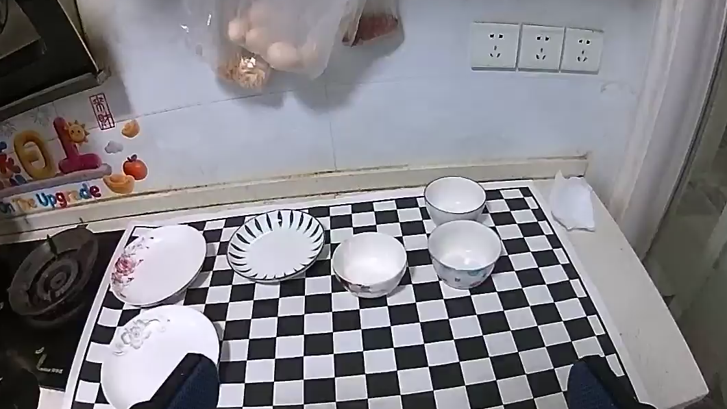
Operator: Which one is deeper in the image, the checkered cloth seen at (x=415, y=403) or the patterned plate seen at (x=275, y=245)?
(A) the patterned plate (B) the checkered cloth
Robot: A
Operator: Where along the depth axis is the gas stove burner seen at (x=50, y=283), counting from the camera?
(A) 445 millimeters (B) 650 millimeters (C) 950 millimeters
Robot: B
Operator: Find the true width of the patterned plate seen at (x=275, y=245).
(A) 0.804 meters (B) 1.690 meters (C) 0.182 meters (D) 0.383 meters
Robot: C
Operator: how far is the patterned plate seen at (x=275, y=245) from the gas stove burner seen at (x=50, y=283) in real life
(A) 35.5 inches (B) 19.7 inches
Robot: B
